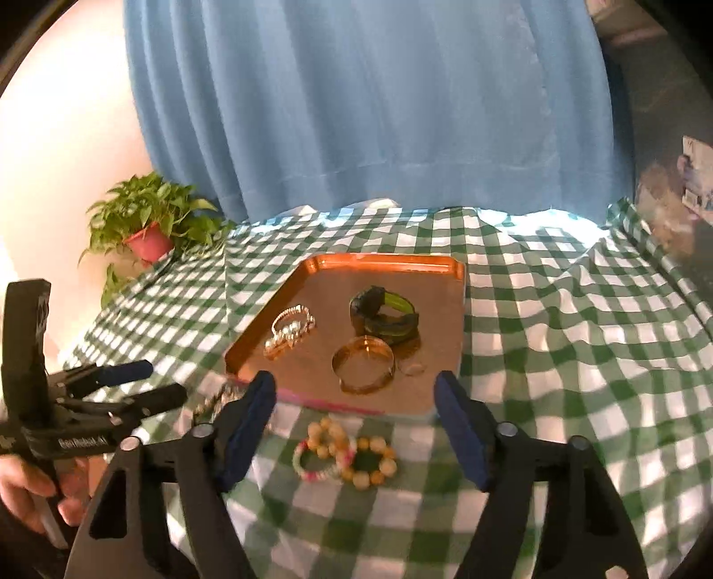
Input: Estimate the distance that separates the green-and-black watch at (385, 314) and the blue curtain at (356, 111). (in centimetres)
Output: 44.9 centimetres
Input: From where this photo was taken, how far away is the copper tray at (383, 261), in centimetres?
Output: 40.7 centimetres
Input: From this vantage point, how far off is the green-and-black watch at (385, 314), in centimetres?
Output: 30.4 centimetres
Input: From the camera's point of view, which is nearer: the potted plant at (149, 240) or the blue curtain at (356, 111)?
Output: the blue curtain
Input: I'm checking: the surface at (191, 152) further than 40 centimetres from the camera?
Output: yes
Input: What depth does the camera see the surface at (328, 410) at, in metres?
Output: 0.225 metres
